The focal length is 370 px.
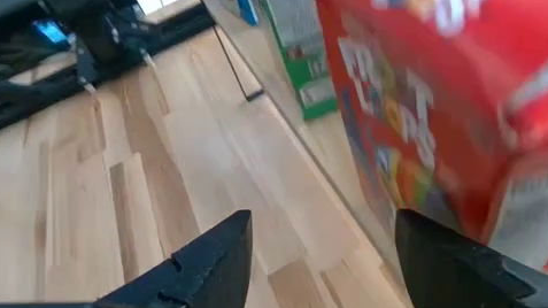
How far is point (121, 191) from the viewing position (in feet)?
1.538

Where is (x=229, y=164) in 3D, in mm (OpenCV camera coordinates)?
(-52, 13, 446)

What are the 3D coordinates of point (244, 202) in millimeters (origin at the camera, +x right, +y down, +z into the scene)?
(-31, 53, 402)

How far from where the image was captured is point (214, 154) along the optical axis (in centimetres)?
46.3

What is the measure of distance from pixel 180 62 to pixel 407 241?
59.1cm

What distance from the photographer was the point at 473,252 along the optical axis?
73 mm

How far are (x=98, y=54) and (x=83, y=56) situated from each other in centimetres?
6.3

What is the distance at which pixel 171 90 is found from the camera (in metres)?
0.581

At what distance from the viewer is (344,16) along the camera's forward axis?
0.098 meters

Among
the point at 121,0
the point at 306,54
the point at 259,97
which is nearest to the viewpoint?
the point at 306,54

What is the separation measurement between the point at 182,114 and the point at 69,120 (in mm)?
213

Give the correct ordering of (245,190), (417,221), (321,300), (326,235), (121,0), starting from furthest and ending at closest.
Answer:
(121,0), (245,190), (326,235), (321,300), (417,221)

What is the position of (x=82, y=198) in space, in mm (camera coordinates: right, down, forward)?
(-243, 56, 482)

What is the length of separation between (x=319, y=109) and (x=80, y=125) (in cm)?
48.4

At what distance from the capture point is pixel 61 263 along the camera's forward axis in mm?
422

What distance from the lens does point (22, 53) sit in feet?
3.969

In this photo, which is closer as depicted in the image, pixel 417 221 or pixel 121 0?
pixel 417 221

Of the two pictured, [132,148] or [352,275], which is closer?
[352,275]

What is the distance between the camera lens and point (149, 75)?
627 mm

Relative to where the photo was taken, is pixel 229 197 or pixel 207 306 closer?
pixel 207 306

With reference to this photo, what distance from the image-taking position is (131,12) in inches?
29.11

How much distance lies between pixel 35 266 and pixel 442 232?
1.568 ft

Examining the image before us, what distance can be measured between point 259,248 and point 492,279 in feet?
1.023
